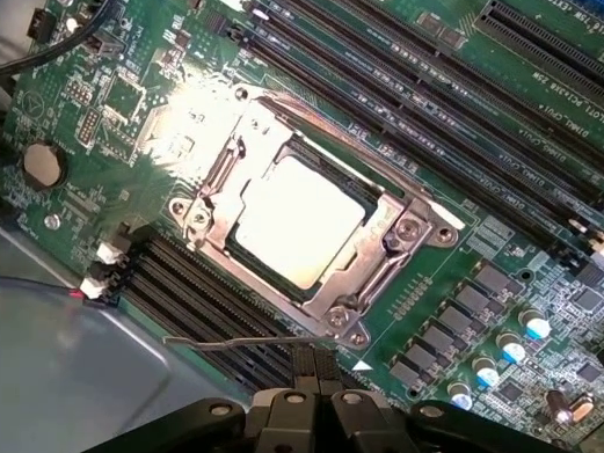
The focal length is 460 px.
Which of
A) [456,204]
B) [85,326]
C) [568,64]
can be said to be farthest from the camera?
[85,326]

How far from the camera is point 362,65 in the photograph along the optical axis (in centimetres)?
16.0

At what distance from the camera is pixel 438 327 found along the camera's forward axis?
0.174 meters

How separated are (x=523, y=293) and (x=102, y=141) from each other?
7.10 inches

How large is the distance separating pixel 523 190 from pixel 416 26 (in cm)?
6.6

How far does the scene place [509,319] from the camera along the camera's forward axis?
172 mm

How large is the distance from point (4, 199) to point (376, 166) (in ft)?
0.590

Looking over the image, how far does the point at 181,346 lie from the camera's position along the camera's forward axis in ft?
0.679

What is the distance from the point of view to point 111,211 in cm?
20.3

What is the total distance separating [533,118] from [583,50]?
23 mm

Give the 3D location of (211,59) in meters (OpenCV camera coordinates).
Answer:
(-0.035, -0.065, 0.174)

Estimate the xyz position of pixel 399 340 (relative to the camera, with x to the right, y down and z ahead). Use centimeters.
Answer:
(3.9, 4.5, 18.4)

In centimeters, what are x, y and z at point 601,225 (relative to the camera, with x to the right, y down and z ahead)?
(9.3, 0.0, 14.6)

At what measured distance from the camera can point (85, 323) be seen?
20.0cm

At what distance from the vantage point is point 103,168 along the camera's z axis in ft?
0.650

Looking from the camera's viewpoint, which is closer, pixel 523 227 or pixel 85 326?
pixel 523 227

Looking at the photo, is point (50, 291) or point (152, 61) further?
point (50, 291)

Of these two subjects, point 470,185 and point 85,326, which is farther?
point 85,326

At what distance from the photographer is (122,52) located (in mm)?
182

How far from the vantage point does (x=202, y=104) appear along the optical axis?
0.180 meters

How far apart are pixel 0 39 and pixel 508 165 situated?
231 mm

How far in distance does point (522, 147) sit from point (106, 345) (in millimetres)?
182

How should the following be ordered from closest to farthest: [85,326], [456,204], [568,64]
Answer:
[568,64]
[456,204]
[85,326]
